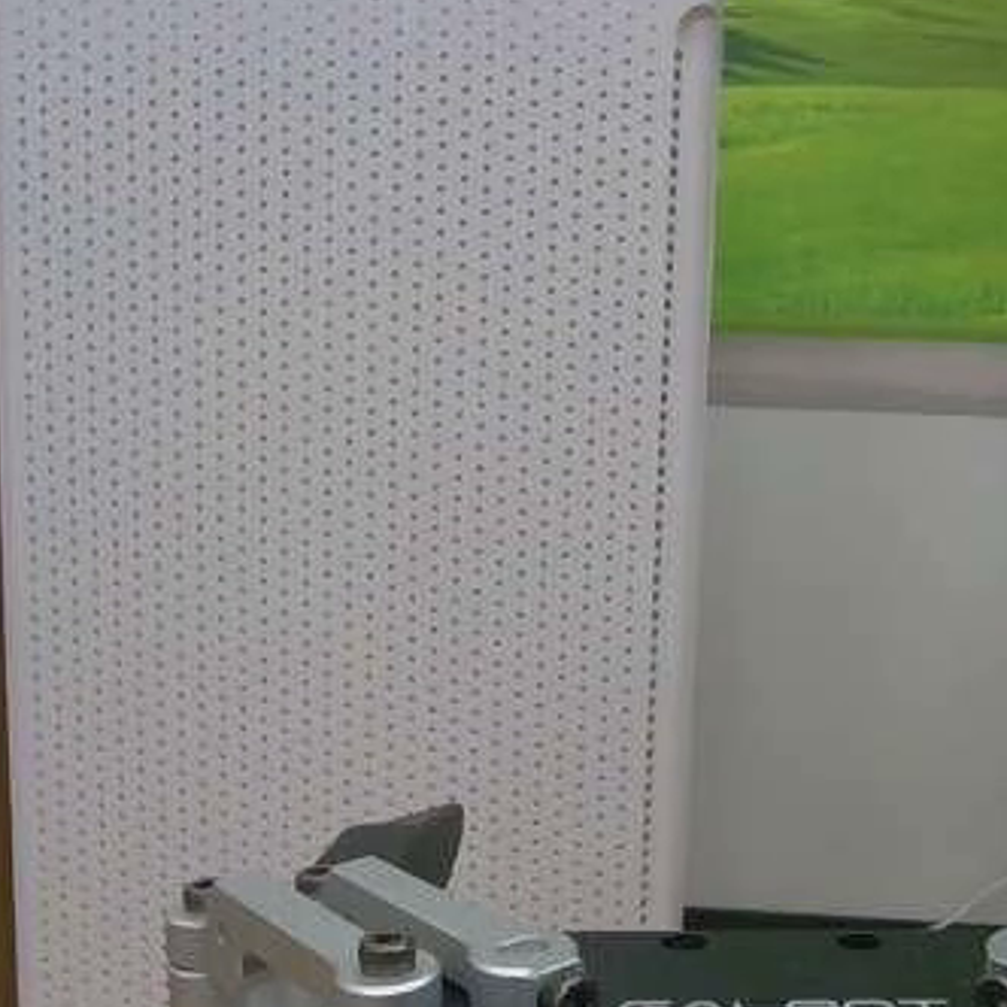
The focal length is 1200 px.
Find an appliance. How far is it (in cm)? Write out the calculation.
Location: (347, 477)
Opposite edges: (5, 515), (700, 527)
Apparent size = sqrt((700 - 5)^2 + (527 - 515)^2) = 695 px
True size ≈ 54.8 cm
Distance = focal length * true size / apparent size = 1200 * 54.8 / 695 = 94.6 cm
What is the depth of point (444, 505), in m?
0.92
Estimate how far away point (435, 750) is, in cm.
94.3
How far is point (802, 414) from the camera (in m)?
1.41
